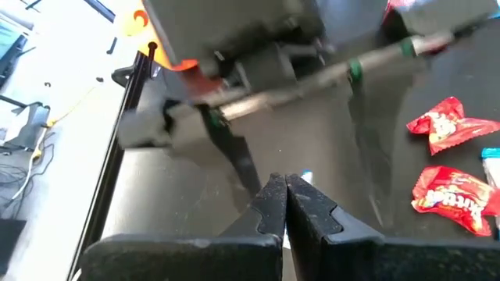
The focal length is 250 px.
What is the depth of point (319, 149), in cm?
35.2
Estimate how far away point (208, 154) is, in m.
0.138
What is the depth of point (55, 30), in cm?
345.8
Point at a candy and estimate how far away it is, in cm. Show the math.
Location: (451, 194)
Endpoints: (449, 218), (467, 174)
Apparent size = √((467 - 449)² + (218 - 174)²) = 48 px
Physical size ≈ 4.8 cm
Depth = focal length × physical size / apparent size = 250 × 4.8 / 48 = 25.0 cm
